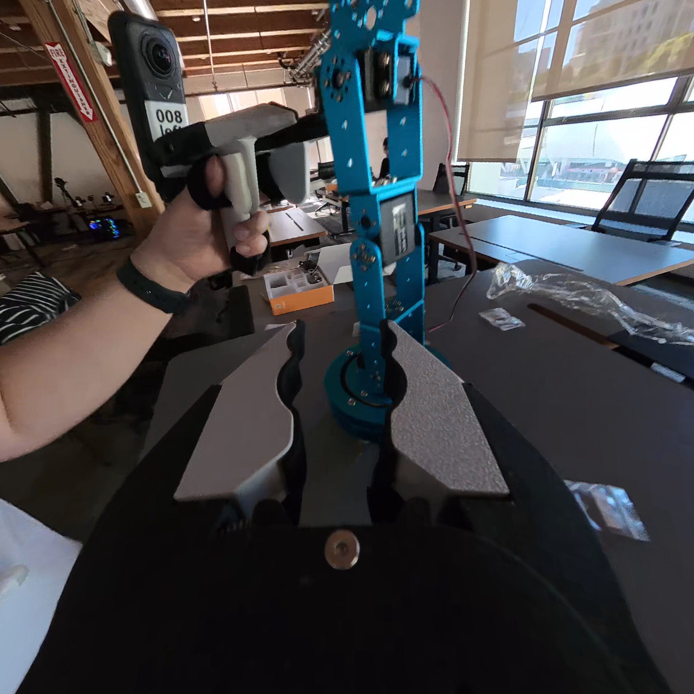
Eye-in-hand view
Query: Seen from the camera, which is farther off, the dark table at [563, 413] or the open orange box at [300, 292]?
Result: I think the open orange box.
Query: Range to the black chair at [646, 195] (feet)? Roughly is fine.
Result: About 6 ft from the camera.
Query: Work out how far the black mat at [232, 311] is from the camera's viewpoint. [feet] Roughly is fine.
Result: 4 ft, roughly.
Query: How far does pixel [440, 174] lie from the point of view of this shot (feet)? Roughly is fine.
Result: I'd say 10 ft.
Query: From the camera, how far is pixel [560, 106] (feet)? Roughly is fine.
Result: It's 10 ft away.
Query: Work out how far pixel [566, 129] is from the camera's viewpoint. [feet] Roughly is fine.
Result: Depth: 10 ft.
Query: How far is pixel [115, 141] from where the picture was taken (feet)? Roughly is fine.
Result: Looks like 8 ft.
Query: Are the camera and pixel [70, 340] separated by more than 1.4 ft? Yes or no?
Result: no
